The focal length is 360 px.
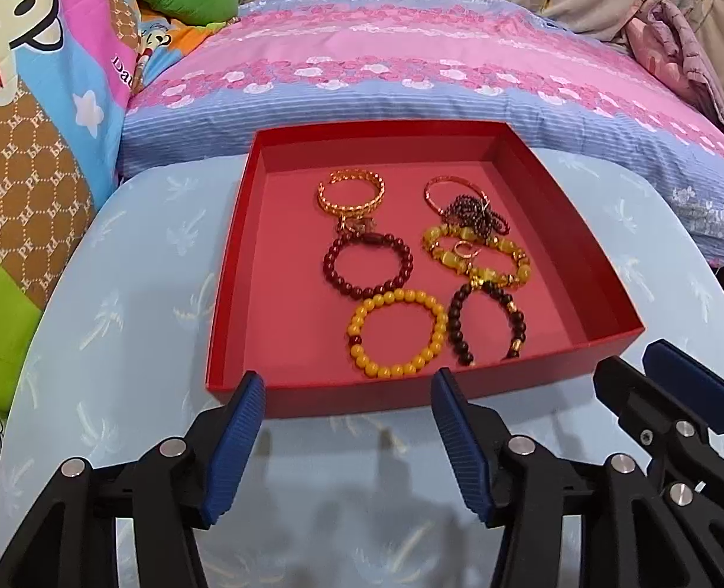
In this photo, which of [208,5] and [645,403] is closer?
[645,403]

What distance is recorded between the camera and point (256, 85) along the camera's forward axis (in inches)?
15.24

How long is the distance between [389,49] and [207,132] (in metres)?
0.320

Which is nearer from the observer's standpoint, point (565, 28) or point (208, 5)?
point (208, 5)

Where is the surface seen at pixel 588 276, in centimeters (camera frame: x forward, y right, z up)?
(21.8, 15.8, 1.1)

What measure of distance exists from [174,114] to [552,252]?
43.2 cm

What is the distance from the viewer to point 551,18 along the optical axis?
2.613 ft

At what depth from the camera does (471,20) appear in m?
0.682

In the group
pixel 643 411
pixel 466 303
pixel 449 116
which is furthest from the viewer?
pixel 449 116

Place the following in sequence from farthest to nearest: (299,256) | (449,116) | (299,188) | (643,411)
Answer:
1. (449,116)
2. (299,188)
3. (299,256)
4. (643,411)

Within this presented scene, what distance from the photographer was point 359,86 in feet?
1.250

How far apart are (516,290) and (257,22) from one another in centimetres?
80.2

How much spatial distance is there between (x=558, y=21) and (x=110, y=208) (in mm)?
1290

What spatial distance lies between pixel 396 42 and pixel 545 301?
0.517m

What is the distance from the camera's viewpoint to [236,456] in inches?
3.38

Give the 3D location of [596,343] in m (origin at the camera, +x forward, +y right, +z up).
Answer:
(0.161, 0.123, -0.027)

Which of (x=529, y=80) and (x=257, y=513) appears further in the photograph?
(x=529, y=80)

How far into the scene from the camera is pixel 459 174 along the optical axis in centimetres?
32.7

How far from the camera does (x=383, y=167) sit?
33.0cm

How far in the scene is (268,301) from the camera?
0.240 metres

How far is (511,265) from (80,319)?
0.343 m

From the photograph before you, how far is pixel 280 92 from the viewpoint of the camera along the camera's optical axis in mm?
371

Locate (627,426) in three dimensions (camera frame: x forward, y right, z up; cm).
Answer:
(8.8, 8.6, -4.3)
